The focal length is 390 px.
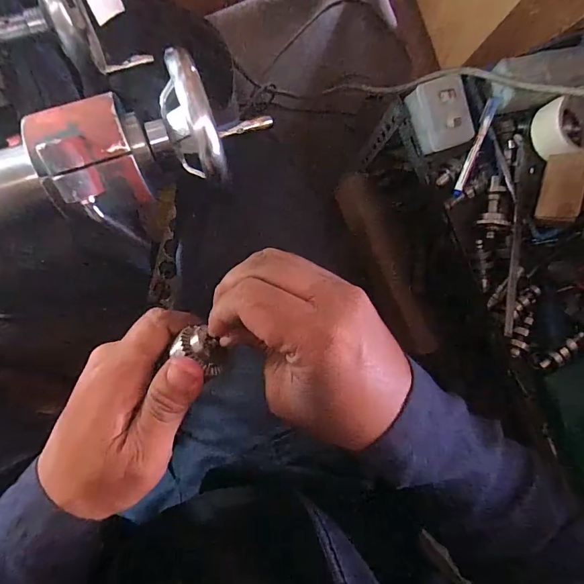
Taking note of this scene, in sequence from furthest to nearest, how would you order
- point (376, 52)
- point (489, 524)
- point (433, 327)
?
1. point (376, 52)
2. point (433, 327)
3. point (489, 524)

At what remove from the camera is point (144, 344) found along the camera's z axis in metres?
0.216

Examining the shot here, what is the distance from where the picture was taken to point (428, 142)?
0.534m

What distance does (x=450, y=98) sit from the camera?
0.515 meters

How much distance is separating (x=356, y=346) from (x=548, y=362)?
50.2 cm

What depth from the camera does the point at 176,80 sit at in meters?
0.256

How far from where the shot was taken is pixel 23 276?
0.452 m

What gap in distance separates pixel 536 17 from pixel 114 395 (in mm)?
874

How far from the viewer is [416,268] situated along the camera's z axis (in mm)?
769

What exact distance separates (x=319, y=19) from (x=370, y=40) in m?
0.161

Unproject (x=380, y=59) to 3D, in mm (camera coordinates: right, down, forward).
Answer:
(233, -610, 1033)

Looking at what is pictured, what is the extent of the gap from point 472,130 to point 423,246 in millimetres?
268

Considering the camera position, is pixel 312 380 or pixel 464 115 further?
pixel 464 115

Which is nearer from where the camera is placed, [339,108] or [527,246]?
[527,246]

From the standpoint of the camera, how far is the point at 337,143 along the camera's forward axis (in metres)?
1.093

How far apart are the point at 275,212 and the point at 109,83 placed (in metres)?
0.776

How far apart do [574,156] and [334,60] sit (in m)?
0.773

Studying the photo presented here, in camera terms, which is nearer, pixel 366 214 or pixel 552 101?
pixel 552 101

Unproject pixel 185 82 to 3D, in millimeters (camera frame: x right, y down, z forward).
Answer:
(-69, -136, 256)

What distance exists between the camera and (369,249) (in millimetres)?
785

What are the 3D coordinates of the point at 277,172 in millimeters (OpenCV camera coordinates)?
(-42, -352, 1158)

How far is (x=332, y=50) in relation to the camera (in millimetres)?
1073

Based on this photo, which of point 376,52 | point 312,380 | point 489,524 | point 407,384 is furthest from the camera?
point 376,52
